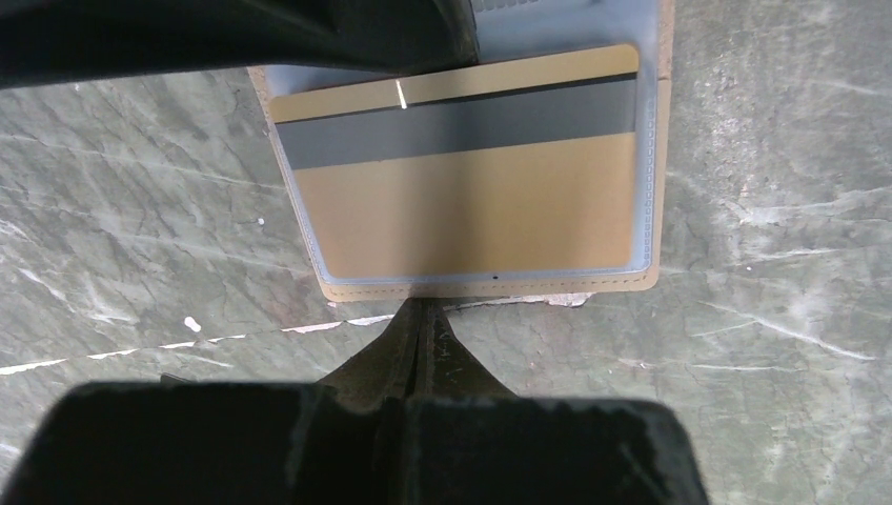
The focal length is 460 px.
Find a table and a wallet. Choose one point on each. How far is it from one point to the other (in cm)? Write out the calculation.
Table: pixel (137, 210), depth ≈ 15.1 cm
Wallet: pixel (527, 285), depth ≈ 13.3 cm
Difference across the image ≈ 13.0 cm
Depth difference = 15.1 − 13.3 = 1.8 cm
Distance = √(difference across the image² + depth difference²) = √(13.0² + 1.8²) = 13.1 cm
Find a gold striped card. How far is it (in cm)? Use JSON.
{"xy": [473, 201], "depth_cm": 11.9}
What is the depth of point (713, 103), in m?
0.109
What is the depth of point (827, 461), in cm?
15.9
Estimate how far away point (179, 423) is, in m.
0.032
